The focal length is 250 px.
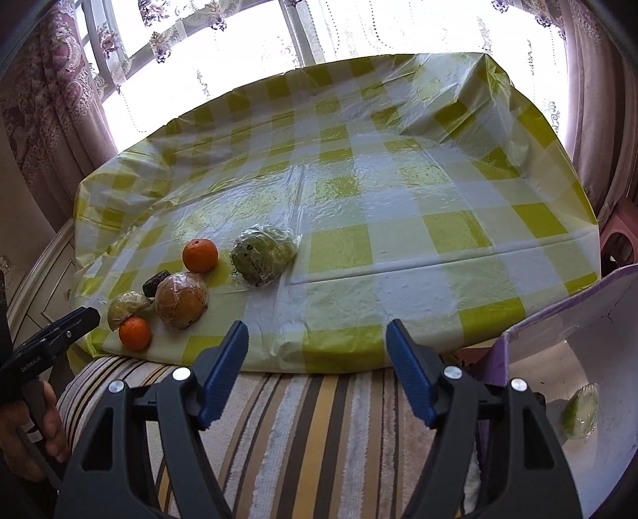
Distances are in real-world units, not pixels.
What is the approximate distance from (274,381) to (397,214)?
0.191m

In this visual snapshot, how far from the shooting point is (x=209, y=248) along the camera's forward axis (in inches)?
9.54

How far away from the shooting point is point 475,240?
0.189 meters

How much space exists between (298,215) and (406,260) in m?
0.139

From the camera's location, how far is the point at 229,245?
0.912ft

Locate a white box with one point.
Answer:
[558, 331]

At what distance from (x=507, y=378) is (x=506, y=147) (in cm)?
30.0

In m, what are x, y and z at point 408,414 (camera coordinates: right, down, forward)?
(0.057, 0.096, 0.127)

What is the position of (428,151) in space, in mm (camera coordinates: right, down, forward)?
(169, -172, 323)

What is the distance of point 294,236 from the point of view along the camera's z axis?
0.837ft

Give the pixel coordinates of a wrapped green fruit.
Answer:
(579, 411)

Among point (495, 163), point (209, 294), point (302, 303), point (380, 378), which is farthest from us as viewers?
point (495, 163)

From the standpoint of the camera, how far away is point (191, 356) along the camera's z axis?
182 mm

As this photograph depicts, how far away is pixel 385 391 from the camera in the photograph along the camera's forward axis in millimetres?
145

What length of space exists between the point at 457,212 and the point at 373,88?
417 millimetres

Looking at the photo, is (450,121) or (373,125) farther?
(373,125)

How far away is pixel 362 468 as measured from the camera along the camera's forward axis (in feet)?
0.321

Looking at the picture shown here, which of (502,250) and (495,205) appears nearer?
(502,250)

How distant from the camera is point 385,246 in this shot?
0.696ft

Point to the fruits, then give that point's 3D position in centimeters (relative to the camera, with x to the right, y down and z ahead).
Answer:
[181,299], at (-12.6, 3.3, 19.9)
